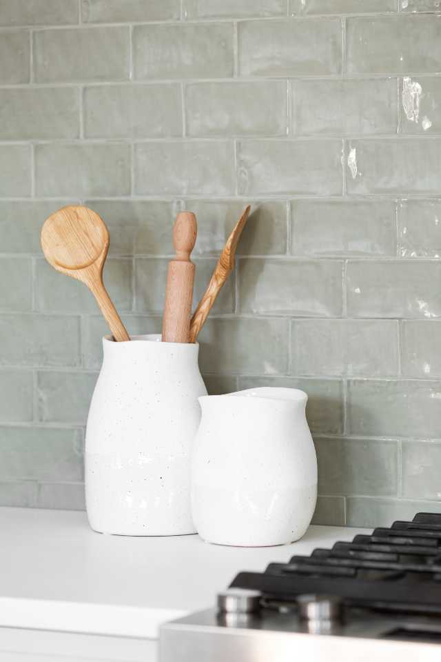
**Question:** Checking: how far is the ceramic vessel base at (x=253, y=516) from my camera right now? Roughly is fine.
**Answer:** It's about 193 centimeters away.

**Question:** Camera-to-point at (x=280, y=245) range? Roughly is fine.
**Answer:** The camera is 212 centimeters from the point at (x=280, y=245).

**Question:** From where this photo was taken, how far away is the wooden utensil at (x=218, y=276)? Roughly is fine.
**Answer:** Roughly 206 centimeters.

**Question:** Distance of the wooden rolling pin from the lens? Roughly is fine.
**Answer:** Maybe 204 centimeters.

